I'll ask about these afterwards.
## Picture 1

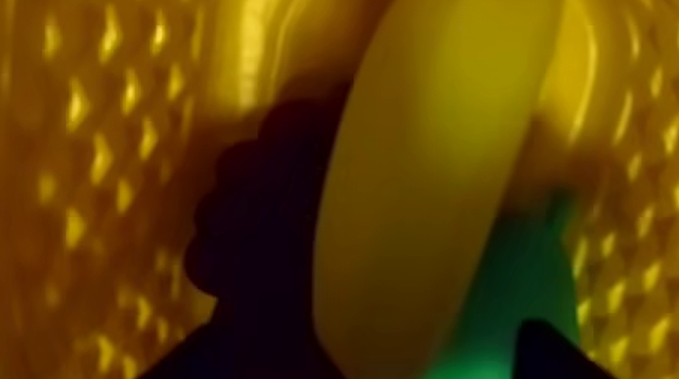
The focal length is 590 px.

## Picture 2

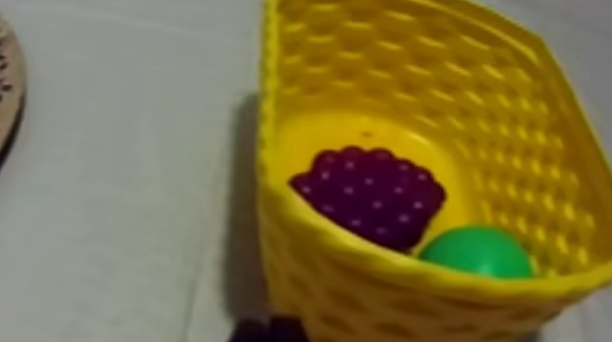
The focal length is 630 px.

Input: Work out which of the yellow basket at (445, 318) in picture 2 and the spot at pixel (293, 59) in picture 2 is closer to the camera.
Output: the yellow basket at (445, 318) in picture 2
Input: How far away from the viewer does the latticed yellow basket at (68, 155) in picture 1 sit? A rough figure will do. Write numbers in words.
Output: eleven centimetres
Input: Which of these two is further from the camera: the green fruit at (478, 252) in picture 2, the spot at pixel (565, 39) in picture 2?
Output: the spot at pixel (565, 39) in picture 2
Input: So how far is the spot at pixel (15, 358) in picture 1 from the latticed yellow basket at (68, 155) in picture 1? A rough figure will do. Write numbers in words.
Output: four centimetres
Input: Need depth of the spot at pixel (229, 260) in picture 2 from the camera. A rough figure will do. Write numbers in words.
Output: thirty-two centimetres
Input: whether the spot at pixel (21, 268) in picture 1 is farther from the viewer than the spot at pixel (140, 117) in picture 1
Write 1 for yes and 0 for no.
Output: 0
